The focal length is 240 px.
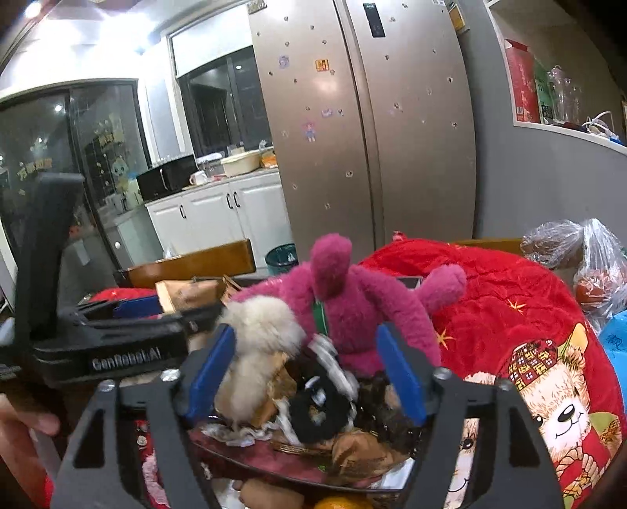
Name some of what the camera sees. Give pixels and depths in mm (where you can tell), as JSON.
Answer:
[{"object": "steel double-door refrigerator", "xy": [365, 129], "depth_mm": 851}, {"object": "black microwave", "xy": [167, 178], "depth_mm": 1522}, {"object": "grey wall", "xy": [541, 183]}]

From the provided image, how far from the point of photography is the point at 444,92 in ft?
2.23

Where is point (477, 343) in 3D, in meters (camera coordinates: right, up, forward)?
(0.167, -0.080, 0.183)

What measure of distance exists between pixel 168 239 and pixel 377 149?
69.80 inches

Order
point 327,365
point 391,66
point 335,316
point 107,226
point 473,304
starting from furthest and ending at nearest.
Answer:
point 107,226
point 391,66
point 473,304
point 335,316
point 327,365

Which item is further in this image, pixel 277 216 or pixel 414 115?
pixel 277 216

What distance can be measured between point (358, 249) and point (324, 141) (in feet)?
1.72

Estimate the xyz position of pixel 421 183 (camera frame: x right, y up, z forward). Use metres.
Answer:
(0.486, 0.337, 0.906)

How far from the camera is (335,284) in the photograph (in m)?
0.17

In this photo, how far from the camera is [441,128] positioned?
30.16 inches

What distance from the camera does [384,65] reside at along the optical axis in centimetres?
68.0

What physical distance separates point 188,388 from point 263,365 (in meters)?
0.08

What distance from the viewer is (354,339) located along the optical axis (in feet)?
0.57

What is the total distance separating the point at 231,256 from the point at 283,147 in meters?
0.66

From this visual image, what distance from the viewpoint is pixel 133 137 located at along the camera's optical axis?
5.197ft

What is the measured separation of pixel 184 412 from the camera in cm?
5.8

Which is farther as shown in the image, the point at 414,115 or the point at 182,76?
the point at 182,76

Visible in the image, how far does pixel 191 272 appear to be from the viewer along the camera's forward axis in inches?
21.63
